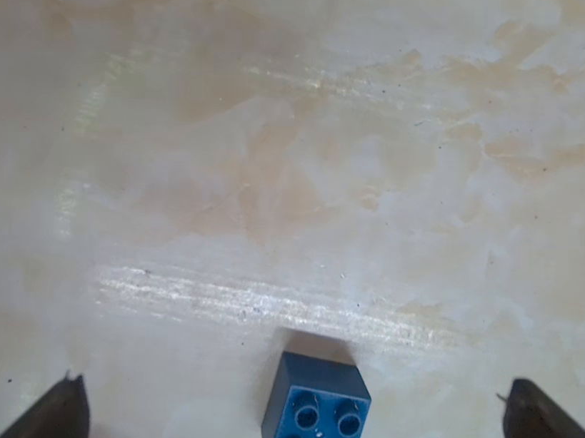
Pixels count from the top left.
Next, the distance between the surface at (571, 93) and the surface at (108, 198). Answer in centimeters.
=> 18.2 centimeters
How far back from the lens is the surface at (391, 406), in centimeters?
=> 21.5 centimeters
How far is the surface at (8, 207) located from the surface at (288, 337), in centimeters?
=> 11.1 centimeters
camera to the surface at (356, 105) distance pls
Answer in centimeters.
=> 17.4 centimeters
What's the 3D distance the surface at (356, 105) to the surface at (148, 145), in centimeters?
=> 7.6 centimeters
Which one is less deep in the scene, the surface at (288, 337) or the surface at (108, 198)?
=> The surface at (108, 198)
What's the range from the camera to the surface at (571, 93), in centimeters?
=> 18.6 centimeters
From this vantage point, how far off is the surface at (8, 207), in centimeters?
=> 16.7 centimeters
